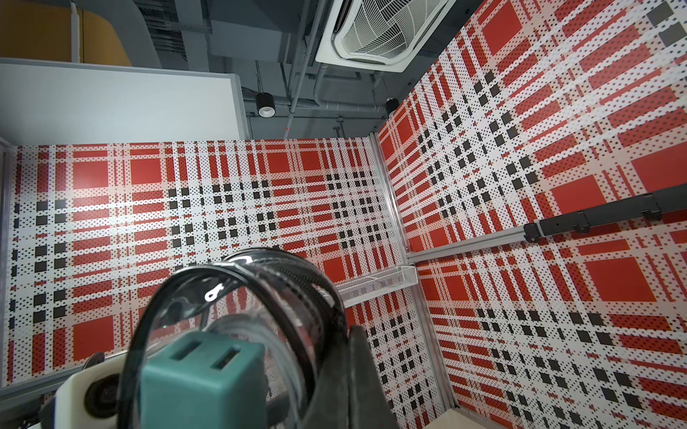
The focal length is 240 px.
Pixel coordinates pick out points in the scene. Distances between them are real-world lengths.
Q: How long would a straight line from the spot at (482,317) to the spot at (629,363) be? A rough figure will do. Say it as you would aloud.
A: Twenty-eight centimetres
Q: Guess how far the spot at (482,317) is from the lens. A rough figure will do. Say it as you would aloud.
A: Sixty-eight centimetres
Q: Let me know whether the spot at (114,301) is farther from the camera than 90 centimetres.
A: No
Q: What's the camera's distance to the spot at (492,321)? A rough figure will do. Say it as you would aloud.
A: Sixty-five centimetres
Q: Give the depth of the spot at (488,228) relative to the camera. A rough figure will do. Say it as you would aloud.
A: Sixty-two centimetres
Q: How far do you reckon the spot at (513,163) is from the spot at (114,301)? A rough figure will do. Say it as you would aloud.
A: Ninety-eight centimetres
